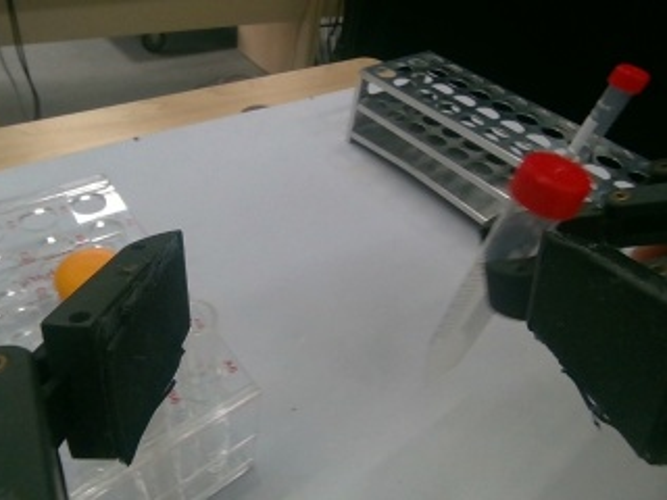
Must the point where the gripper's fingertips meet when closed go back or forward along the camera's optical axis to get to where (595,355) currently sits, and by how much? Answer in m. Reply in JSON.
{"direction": "back", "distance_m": 0.033}

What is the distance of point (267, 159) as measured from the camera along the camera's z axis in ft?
1.326

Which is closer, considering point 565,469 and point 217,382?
point 217,382

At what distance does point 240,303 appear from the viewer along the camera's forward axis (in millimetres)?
284

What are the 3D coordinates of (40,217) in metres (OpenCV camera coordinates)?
(-0.143, -0.016, 0.213)

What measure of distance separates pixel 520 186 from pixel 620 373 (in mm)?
72

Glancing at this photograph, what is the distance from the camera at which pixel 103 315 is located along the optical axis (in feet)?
0.215

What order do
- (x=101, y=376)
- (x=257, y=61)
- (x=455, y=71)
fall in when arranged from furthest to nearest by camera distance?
(x=257, y=61)
(x=455, y=71)
(x=101, y=376)

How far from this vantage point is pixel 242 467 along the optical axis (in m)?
0.209

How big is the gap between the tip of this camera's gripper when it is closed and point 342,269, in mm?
207

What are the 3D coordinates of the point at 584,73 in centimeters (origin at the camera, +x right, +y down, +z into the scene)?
(50.1, -35.3, 92.3)

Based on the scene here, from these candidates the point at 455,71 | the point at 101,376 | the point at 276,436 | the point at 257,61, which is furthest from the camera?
the point at 257,61

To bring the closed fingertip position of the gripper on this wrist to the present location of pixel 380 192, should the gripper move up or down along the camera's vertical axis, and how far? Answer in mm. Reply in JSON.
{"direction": "up", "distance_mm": 57}

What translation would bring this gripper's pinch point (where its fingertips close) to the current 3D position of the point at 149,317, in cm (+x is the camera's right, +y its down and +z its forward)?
(-3.6, 0.4, -3.7)

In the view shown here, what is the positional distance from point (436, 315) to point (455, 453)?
0.299 ft

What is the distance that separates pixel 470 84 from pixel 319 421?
32.3 centimetres

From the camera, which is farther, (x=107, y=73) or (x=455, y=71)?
(x=107, y=73)

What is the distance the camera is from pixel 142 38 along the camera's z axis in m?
2.102

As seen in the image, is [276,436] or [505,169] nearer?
[276,436]

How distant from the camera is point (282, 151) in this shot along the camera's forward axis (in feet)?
1.369

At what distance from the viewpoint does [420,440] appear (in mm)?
240

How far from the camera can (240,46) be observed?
225.7cm

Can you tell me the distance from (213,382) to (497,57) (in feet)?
3.645

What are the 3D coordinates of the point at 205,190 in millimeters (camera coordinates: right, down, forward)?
(-103, -48, 358)

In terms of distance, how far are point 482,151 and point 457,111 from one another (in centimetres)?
4.1

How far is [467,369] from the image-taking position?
0.278 m
